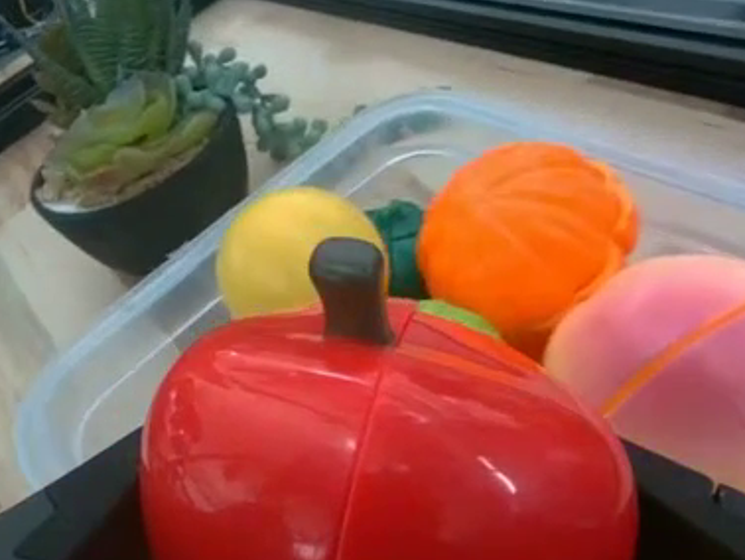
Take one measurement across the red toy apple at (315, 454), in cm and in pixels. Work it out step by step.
True span ≈ 5.1 cm
Edge pixels: (142, 454), (621, 454)
Apparent span = 621 - 142 = 479 px
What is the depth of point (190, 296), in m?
0.198
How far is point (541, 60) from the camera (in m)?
0.315
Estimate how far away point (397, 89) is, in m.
0.346
